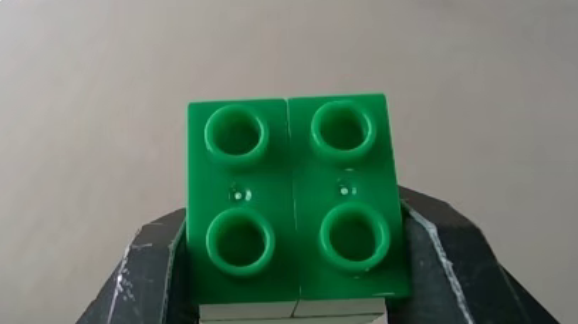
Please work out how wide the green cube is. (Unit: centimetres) About 3.3 centimeters
